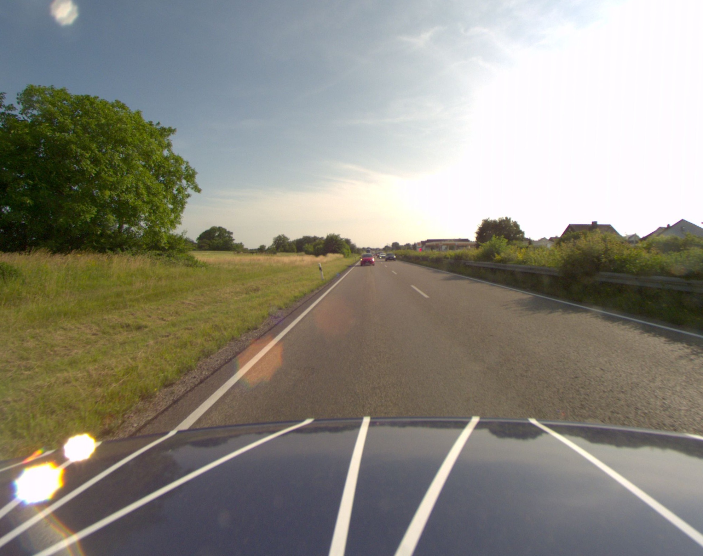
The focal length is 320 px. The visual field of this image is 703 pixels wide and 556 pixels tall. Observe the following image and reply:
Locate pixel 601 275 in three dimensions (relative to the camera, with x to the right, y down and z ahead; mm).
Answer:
(7220, -68, 8903)

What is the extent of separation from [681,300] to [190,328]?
1162 cm

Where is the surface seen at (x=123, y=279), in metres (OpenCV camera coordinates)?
(-9.12, 0.00, 13.53)

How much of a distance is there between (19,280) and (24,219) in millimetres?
12322

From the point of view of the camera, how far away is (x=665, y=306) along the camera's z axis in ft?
22.4

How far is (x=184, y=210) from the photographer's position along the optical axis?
23.8 m

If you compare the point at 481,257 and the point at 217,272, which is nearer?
the point at 481,257

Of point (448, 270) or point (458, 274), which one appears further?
point (448, 270)

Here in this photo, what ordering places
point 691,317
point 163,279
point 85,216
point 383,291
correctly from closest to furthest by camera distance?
point 691,317 → point 383,291 → point 163,279 → point 85,216

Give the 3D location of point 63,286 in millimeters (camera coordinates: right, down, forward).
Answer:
(-9616, 244, 11373)

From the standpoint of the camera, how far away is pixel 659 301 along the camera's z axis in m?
7.02

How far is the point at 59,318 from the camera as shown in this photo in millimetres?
8247

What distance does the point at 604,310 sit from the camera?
26.9 feet

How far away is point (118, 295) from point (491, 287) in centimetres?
1395

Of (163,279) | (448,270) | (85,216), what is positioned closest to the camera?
(163,279)

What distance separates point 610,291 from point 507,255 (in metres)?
7.46

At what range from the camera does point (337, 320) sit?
8247 mm

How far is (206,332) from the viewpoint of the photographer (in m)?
6.97

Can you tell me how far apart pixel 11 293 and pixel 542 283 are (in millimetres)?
17440

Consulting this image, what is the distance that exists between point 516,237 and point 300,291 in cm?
5704

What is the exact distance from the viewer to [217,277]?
17729 millimetres

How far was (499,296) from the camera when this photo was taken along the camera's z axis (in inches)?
444

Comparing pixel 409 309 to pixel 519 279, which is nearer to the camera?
pixel 409 309
